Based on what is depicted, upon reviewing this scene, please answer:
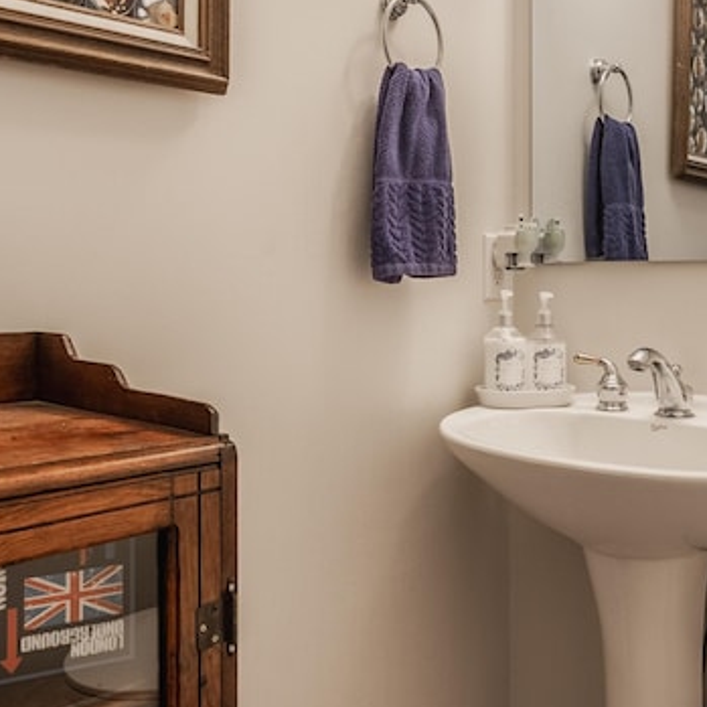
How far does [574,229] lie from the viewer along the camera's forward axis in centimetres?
175

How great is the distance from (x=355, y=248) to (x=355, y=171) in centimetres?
12

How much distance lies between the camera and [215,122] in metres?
1.27

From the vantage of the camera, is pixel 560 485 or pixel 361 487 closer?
pixel 560 485

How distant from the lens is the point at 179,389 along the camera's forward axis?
1259mm

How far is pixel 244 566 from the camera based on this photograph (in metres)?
1.37

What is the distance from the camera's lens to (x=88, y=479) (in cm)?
73

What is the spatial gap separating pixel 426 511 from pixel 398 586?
0.14 meters

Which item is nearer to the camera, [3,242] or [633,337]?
[3,242]

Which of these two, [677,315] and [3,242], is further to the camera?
[677,315]

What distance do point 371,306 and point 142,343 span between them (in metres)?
0.46

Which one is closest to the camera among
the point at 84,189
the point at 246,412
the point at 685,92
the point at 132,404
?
the point at 132,404

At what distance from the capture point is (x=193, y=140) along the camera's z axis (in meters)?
1.24

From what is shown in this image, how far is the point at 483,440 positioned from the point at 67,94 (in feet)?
2.57

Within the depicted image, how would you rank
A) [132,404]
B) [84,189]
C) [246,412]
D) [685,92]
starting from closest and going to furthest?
[132,404] → [84,189] → [246,412] → [685,92]

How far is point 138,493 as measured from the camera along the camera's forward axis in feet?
2.49

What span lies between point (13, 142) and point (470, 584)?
3.90 feet

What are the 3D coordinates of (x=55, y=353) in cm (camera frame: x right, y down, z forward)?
(-34, 0, 103)

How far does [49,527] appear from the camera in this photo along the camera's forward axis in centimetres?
71

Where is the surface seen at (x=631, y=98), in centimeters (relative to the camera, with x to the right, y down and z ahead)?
(48, -45, 167)

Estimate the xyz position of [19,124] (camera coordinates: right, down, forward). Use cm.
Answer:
(-39, -27, 105)

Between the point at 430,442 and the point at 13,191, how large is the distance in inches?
35.3

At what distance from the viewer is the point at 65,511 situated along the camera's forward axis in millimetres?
714
